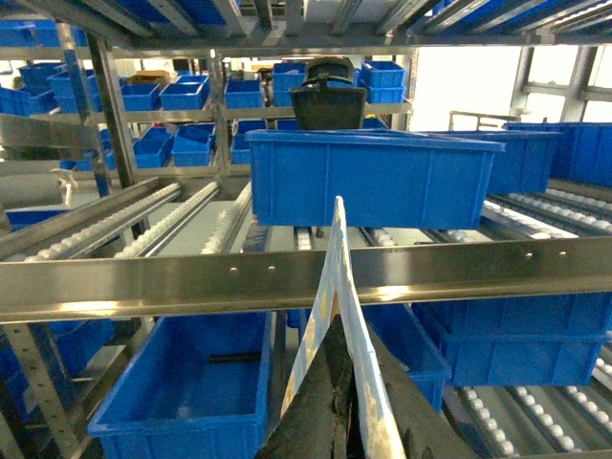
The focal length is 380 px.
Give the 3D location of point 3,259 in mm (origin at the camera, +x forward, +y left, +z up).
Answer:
(680, 557, -37)

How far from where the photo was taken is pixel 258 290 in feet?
2.00

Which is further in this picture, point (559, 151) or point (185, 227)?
point (559, 151)

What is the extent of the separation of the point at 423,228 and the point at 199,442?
635mm

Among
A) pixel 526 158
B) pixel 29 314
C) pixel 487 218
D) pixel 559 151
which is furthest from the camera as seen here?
pixel 559 151

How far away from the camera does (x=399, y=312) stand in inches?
48.67

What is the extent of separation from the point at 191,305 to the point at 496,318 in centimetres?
77.3

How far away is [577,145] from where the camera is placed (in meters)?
1.18

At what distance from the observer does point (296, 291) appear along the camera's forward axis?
615mm

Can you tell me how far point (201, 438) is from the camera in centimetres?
78.9

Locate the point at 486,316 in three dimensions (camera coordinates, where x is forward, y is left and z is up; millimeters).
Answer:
(987, -443, -200)

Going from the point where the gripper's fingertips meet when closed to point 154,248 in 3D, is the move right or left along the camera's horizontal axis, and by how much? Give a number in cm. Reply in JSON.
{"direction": "left", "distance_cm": 34.0}

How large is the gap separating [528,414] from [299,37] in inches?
50.54

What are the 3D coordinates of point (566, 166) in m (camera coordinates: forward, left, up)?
(1.227, -0.810, 0.232)

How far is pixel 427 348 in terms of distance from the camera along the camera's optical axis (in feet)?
3.38

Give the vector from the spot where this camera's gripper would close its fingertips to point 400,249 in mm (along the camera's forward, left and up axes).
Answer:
(502, -126, 7)

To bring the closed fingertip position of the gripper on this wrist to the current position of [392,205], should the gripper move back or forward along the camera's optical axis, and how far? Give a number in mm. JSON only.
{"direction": "forward", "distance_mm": 627}

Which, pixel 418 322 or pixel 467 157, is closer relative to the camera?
pixel 467 157

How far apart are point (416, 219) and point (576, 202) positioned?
65.9 centimetres

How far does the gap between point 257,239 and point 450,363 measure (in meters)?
0.68

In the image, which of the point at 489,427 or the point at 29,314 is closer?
the point at 29,314

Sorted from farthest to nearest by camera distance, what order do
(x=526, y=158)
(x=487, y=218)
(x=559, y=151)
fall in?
(x=559, y=151) → (x=526, y=158) → (x=487, y=218)

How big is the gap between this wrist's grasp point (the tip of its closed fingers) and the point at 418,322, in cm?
108.5

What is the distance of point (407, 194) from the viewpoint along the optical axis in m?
0.72

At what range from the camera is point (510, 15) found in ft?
3.51

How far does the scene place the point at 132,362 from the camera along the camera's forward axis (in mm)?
969

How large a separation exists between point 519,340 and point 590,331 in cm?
18.7
